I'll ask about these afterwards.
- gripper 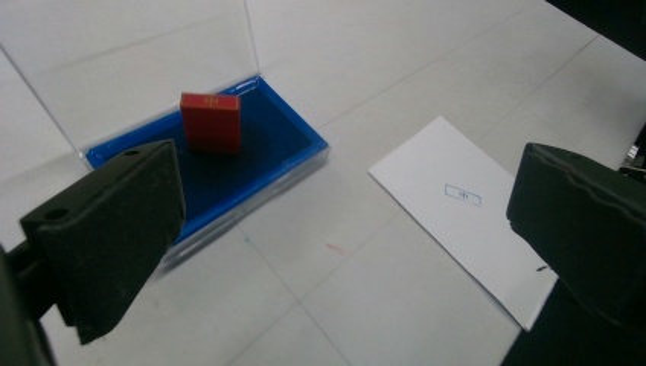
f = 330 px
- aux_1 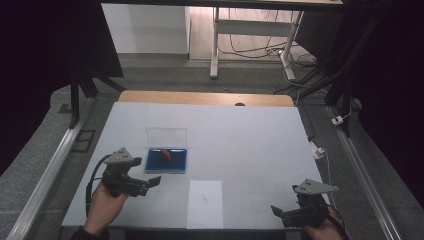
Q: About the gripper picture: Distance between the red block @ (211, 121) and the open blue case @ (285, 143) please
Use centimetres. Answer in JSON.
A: {"result_cm": 5.8}
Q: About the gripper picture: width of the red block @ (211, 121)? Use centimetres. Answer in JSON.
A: {"result_cm": 3.2}
